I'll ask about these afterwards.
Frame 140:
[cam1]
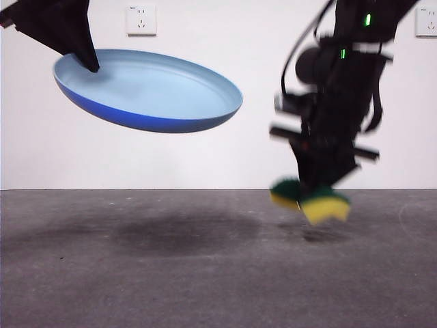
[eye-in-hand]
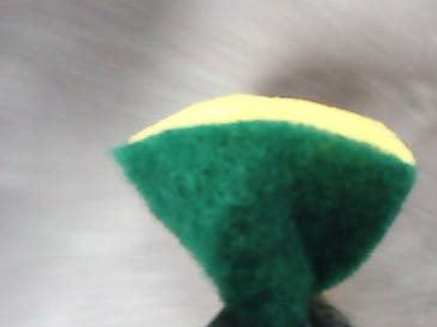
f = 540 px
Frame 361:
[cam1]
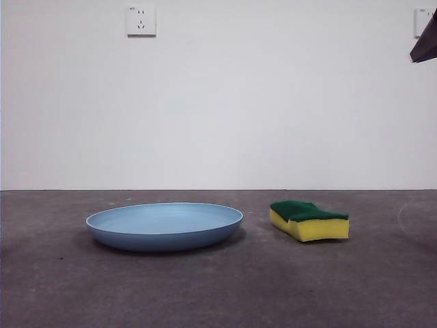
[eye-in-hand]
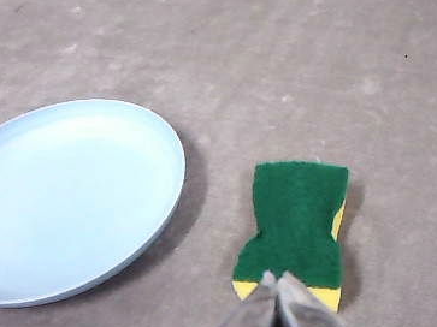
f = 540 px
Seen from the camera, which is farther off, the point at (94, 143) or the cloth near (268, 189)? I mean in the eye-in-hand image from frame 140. The point at (94, 143).
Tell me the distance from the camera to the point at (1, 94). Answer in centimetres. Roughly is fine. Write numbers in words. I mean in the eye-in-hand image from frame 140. Eighteen centimetres.
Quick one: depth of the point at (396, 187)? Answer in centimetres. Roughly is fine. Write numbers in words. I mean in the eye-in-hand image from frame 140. Eleven centimetres.
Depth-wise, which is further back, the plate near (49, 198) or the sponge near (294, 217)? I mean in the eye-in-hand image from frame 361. The plate.
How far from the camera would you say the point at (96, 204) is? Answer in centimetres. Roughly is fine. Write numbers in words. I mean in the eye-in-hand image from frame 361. Forty-three centimetres.
